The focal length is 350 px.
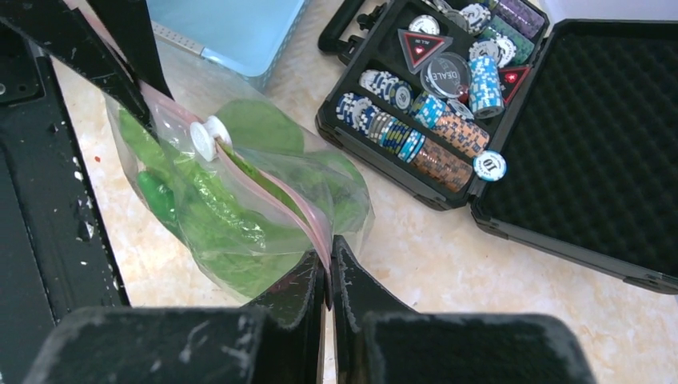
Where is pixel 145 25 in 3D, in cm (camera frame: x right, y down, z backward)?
(-7.0, -6.1, -12.4)

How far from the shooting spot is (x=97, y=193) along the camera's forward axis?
14.96 inches

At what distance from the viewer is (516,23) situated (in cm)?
46.7

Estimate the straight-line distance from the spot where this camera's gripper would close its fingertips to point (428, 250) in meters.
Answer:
0.331

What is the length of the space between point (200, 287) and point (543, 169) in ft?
1.409

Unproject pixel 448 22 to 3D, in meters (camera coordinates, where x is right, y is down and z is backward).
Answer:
(0.144, -0.226, -0.452)

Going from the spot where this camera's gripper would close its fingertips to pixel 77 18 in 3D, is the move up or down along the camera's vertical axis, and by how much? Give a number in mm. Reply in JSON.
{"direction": "up", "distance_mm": 76}

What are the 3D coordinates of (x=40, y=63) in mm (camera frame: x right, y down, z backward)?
(-339, -148, -388)

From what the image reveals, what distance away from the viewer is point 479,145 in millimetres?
416

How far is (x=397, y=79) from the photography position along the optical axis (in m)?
0.425

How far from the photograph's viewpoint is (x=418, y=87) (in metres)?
0.428

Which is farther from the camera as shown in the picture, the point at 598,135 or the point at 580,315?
the point at 580,315

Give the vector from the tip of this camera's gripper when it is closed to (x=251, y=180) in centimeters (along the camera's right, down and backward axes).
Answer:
(-2.8, -2.6, 2.2)

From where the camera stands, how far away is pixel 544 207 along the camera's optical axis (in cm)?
40.1

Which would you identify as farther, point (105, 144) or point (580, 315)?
point (580, 315)

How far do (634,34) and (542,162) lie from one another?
22.3cm

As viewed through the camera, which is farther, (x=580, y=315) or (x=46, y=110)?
(x=580, y=315)

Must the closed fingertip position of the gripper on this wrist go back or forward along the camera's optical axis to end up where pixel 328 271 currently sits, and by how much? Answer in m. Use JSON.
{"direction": "back", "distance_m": 0.042}

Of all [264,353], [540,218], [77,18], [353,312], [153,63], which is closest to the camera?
[264,353]

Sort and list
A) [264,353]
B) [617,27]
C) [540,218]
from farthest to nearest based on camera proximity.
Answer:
[617,27]
[540,218]
[264,353]

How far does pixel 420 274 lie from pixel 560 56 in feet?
1.199

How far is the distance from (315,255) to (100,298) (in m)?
0.357

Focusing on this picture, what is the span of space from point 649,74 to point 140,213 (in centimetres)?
63.4

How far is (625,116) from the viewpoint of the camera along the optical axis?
16.30 inches

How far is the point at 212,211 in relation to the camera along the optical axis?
5.91 inches

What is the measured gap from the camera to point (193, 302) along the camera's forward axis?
38.3 cm

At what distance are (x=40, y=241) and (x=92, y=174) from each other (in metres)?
0.084
